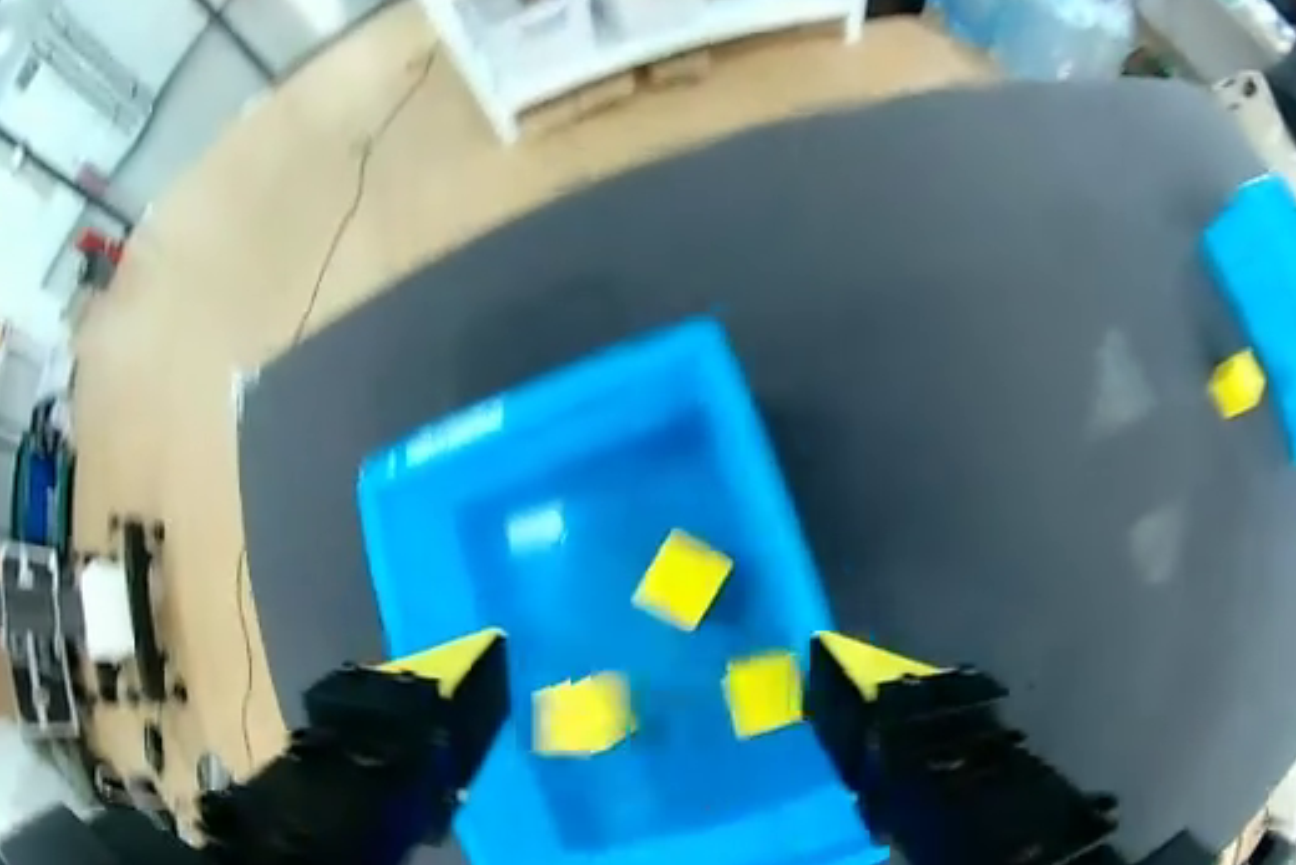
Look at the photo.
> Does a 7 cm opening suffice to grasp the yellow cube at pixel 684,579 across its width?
Yes
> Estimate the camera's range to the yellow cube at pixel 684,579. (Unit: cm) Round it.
23 cm
